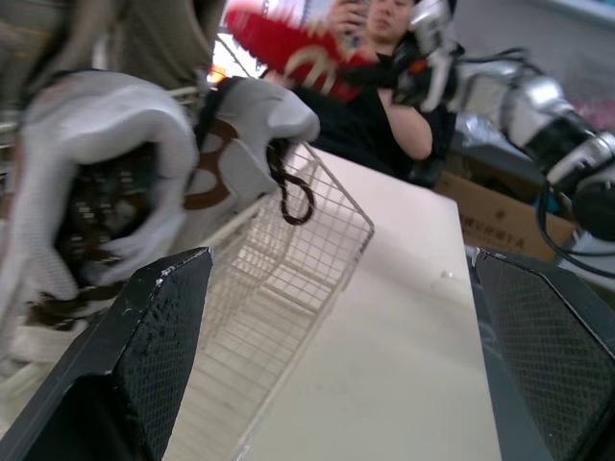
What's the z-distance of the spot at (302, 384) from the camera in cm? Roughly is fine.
29 centimeters
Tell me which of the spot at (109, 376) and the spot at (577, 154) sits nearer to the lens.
the spot at (109, 376)
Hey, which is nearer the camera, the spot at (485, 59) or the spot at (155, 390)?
the spot at (155, 390)
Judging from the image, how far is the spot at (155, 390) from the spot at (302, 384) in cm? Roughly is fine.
24 centimeters
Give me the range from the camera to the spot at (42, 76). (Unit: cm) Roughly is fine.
14 centimeters
